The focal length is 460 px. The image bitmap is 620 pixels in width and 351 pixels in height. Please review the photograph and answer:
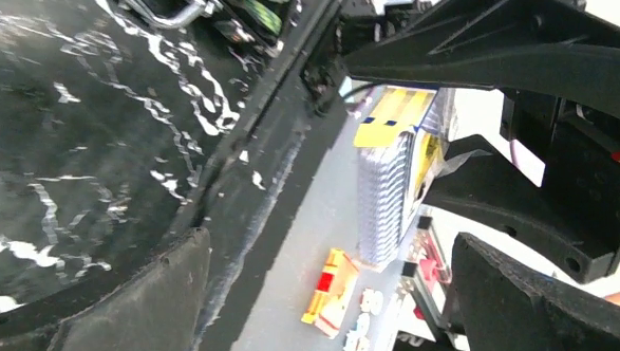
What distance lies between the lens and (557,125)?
0.198m

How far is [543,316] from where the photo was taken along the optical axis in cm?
8.1

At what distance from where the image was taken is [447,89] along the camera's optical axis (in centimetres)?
19.7

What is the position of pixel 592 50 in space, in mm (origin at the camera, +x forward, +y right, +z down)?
(146, 93, -41)

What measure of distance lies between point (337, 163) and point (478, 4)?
420 millimetres

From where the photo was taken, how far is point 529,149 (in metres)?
0.229

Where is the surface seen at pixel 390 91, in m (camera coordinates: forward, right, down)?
(0.186, 0.033, -0.034)

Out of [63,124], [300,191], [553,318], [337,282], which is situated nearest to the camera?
[553,318]

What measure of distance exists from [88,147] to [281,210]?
236 millimetres

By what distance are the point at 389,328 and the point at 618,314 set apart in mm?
808

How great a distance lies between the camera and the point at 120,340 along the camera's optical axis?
0.091 metres

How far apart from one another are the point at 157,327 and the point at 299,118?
0.437m

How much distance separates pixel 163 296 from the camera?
0.368ft

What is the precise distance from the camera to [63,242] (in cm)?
31.1

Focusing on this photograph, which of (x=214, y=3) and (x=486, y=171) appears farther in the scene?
(x=214, y=3)

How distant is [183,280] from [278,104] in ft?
1.267

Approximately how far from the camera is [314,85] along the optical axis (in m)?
0.544

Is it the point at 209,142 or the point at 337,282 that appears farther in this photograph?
the point at 337,282

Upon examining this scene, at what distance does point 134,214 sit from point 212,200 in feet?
0.285

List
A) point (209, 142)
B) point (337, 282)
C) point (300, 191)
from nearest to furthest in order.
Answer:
1. point (209, 142)
2. point (300, 191)
3. point (337, 282)

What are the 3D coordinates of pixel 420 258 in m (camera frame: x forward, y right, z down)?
(0.936, 0.231, 0.172)

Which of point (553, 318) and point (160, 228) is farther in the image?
point (160, 228)

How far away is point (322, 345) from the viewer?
63.0 centimetres
